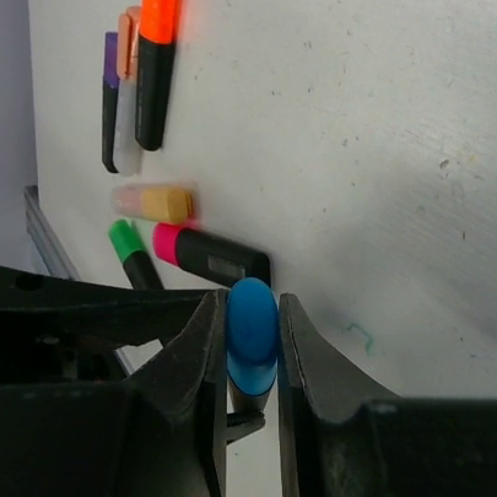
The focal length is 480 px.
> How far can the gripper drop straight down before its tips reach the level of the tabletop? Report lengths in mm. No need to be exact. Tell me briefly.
The tips are 60 mm up.
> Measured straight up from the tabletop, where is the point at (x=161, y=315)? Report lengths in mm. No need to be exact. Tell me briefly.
Its height is 67 mm.
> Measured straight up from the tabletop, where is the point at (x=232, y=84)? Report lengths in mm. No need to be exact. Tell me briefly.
It's 0 mm up.
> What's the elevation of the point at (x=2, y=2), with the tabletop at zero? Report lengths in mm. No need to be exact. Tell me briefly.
It's 19 mm up.
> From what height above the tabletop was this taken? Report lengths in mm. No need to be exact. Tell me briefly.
It's 142 mm up.
